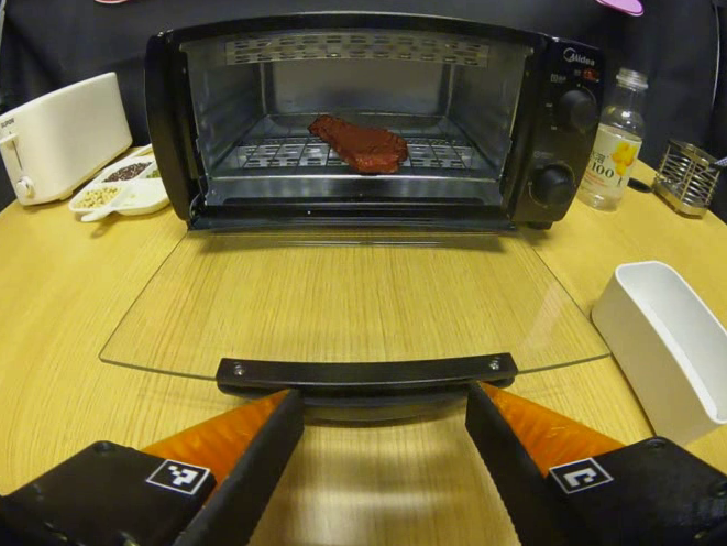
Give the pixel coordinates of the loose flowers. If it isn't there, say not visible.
not visible
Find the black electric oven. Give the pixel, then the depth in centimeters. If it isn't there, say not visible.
column 557, row 116, 18.8 cm
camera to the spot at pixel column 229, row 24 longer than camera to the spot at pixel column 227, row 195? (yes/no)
No
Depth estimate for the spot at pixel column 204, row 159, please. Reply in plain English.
Around 23.8 cm.
